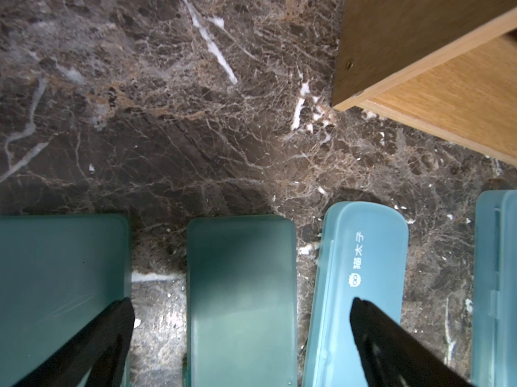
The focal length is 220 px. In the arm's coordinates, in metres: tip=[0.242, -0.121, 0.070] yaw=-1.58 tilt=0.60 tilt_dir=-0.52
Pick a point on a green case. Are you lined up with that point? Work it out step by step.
Green case: pixel (241, 250)
Spot straight below the gripper: (229, 284)
Gap right in the image ≈ 0.008 m
Gap up in the image ≈ 0.018 m
Image right, in the arm's axes = (cos(yaw), sin(yaw)) = (cos(-1.58), sin(-1.58)) = (-0.009, -1.000)
Image up, in the arm's axes = (-sin(yaw), cos(yaw)) = (1.000, -0.009)
Move = gap right × image right + gap up × image up = 0.008 × (-0.009, -1.000) + 0.018 × (1.000, -0.009) = (0.018, -0.008) m
New position = tip + move = (0.242, -0.121) + (0.018, -0.008) = (0.260, -0.129) m
Length of the move = √(0.018² + (-0.008)²) = 0.01970 m
Lined up (within 0.02 m)? 0.01970 < 0.02, so yes
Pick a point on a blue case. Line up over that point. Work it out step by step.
Blue case: pixel (364, 242)
Spot straight below the gripper: (229, 284)
Gap right in the image ≈ 0.107 m
Gap up in the image ≈ 0.016 m
Image right, in the arm's axes = (cos(yaw), sin(yaw)) = (cos(-1.58), sin(-1.58)) = (-0.009, -1.000)
Image up, in the arm's axes = (-sin(yaw), cos(yaw)) = (1.000, -0.009)
Move = gap right × image right + gap up × image up = 0.107 × (-0.009, -1.000) + 0.016 × (1.000, -0.009) = (0.015, -0.107) m
New position = tip + move = (0.242, -0.121) + (0.015, -0.107) = (0.257, -0.228) m
Length of the move = √(0.015² + (-0.107)²) = 0.108 m
Lined up already (within 0.02 m)? 0.108 ≥ 0.02, so no
